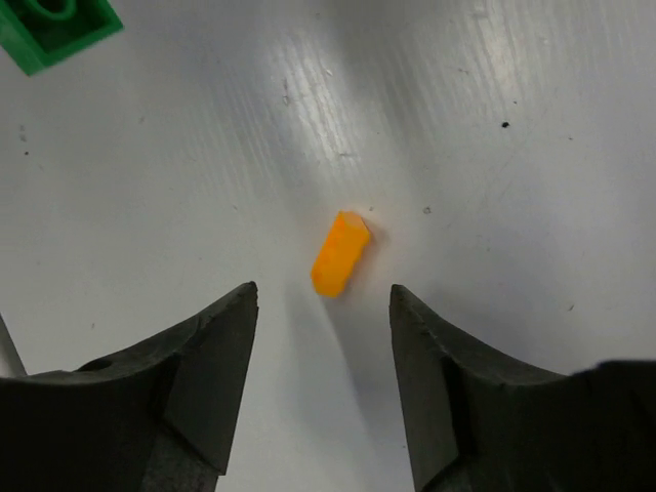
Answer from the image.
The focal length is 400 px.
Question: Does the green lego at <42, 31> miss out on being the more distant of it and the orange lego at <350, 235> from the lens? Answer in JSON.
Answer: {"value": "yes"}

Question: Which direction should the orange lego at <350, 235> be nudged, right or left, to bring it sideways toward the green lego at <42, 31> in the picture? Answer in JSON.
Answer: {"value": "left"}

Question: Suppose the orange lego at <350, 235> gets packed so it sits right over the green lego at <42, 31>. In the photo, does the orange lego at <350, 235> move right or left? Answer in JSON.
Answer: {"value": "left"}

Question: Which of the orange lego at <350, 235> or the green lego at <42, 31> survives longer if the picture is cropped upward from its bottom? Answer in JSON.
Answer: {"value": "the green lego"}

